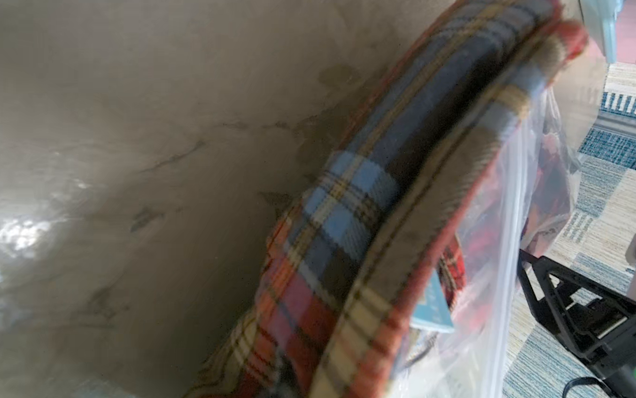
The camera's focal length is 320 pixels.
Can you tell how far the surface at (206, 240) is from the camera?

14.8 cm, roughly.

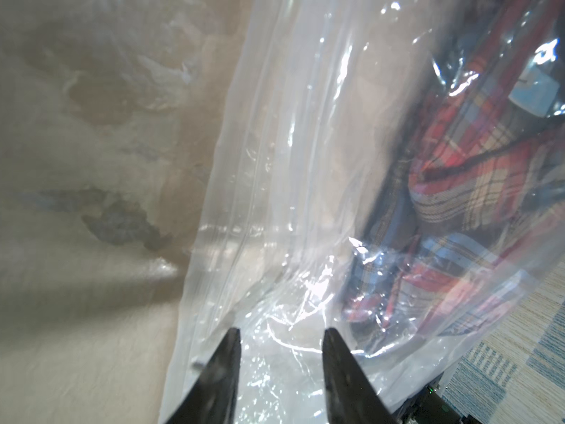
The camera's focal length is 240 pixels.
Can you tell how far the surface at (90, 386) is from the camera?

9.5 cm, roughly.

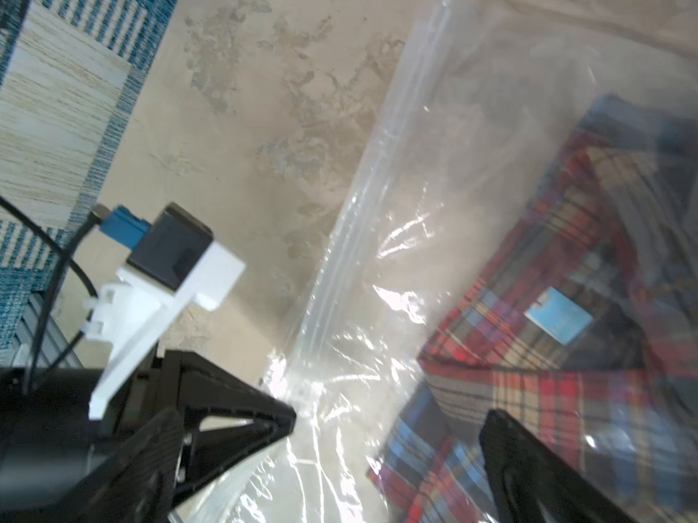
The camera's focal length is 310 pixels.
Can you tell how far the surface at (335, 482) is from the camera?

25.6 cm, roughly.

